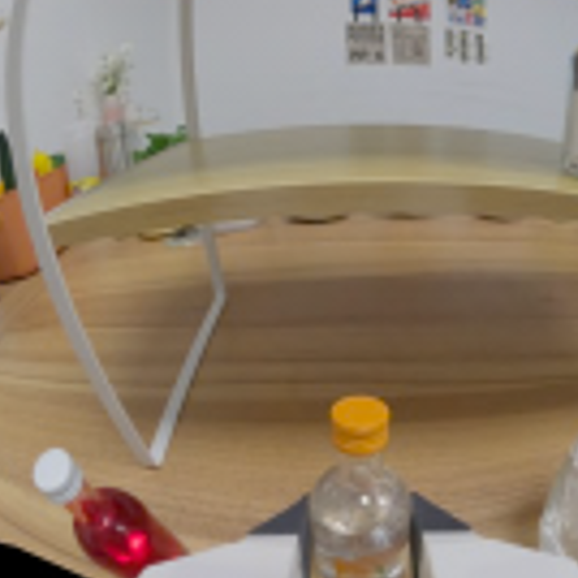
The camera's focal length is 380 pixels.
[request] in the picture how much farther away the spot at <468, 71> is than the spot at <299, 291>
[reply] 114.2 centimetres
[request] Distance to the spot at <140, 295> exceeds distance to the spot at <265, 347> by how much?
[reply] 10.5 centimetres
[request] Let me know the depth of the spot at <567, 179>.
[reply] 11.8 centimetres
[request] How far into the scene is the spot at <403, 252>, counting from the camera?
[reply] 43.1 centimetres
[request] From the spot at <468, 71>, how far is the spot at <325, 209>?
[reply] 197.2 centimetres
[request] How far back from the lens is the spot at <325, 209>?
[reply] 11.6 centimetres
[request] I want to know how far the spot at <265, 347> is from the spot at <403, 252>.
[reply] 22.0 centimetres
